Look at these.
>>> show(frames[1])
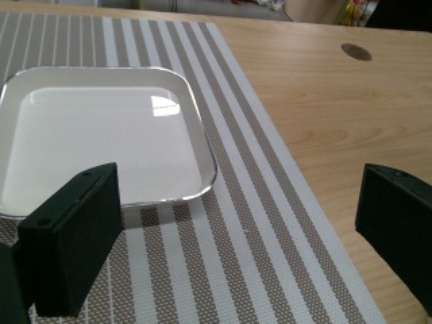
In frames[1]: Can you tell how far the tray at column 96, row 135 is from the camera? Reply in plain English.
About 0.236 metres from the camera.
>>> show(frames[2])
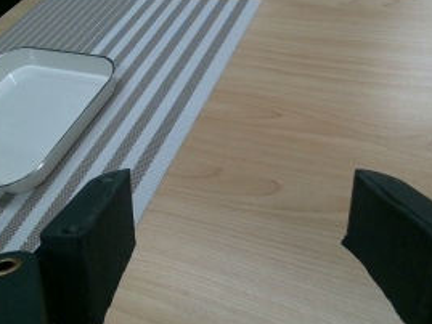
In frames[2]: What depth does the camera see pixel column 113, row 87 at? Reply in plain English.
0.306 metres.
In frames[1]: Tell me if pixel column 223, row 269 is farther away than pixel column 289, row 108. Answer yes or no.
no
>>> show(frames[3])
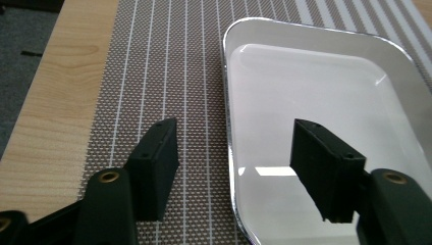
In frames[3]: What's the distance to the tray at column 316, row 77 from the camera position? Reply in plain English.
Depth: 0.167 metres.
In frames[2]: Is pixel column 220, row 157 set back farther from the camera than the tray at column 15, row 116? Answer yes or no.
no
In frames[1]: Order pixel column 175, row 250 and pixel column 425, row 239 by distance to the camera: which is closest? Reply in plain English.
Going with pixel column 425, row 239.
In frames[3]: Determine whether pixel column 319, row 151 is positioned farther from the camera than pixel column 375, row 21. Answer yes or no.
no
